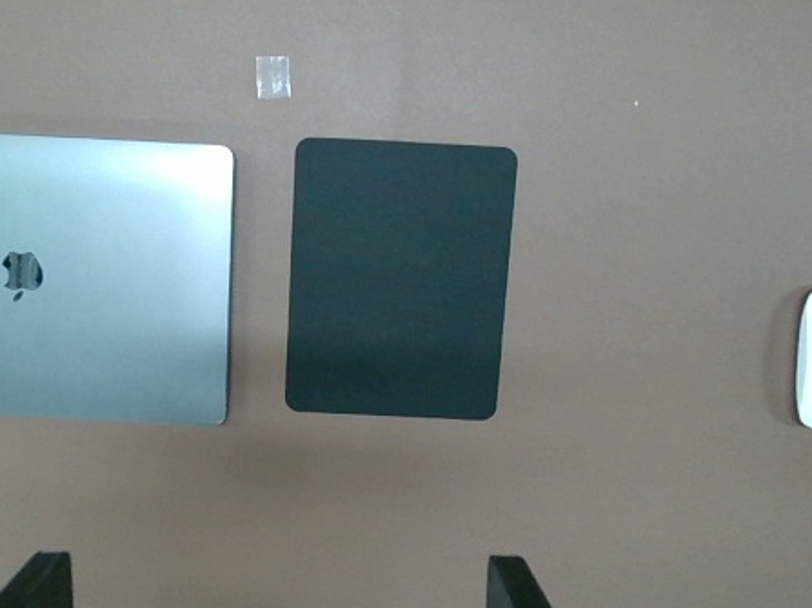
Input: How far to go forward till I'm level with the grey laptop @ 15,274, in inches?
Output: 14.3
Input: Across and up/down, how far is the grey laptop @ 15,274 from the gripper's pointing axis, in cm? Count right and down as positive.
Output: (-22.1, -5.3)
